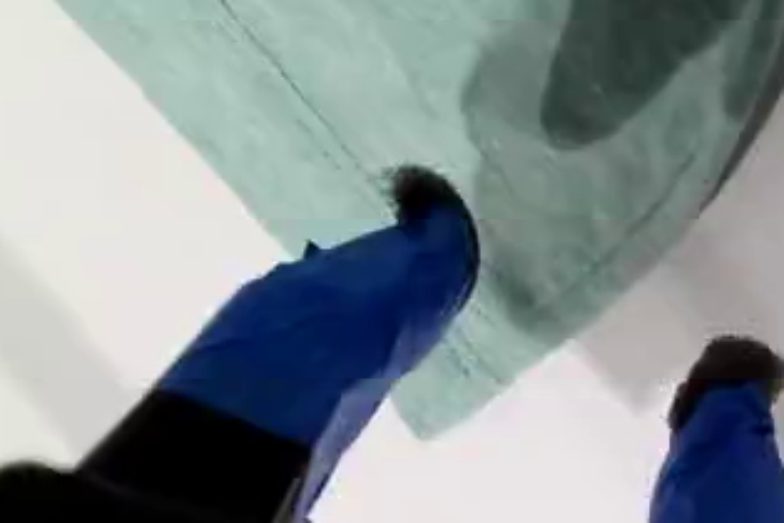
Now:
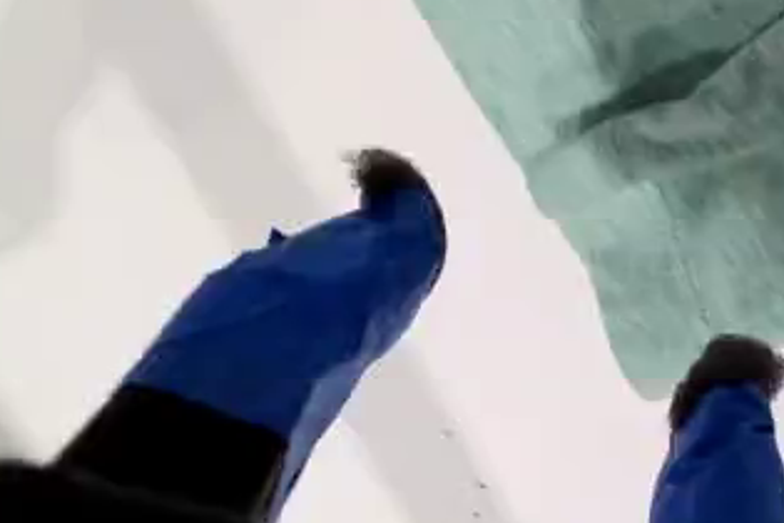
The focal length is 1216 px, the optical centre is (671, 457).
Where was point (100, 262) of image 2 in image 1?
out of view
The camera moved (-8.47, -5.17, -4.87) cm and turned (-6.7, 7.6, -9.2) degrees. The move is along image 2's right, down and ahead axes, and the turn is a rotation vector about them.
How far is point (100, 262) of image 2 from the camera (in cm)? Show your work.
In image 1: out of view, so can't triangulate
Estimated depth ~ 29.3 cm
